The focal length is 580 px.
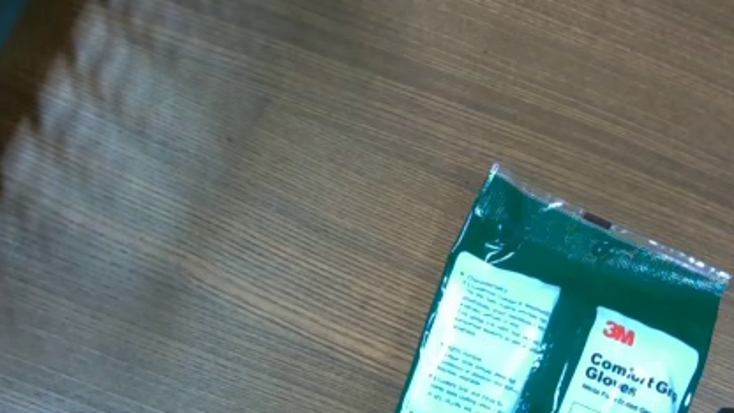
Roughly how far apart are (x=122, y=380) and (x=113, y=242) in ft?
0.212

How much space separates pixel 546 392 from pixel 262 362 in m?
0.133

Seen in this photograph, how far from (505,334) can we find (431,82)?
0.135 meters

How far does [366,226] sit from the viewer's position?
0.931 ft

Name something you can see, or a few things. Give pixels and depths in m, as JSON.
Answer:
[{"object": "glove package", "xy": [493, 330], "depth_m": 0.258}]

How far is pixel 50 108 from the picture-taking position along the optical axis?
295 millimetres

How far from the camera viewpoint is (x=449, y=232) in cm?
28.4

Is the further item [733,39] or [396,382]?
[733,39]

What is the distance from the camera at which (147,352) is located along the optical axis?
0.880 ft

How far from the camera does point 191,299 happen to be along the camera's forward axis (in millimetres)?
274

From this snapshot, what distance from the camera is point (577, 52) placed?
0.309 meters

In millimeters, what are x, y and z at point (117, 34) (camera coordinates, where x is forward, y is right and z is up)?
(305, -126, 87)

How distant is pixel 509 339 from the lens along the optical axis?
0.257 metres

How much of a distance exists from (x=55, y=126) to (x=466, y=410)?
0.786 ft

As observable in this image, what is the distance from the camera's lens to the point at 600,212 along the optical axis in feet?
0.945

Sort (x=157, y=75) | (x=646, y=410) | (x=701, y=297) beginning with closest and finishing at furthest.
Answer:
(x=646, y=410) → (x=701, y=297) → (x=157, y=75)

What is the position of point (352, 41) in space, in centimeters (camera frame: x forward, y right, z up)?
(30.7, -0.7, 8.6)

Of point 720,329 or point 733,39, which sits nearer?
point 720,329
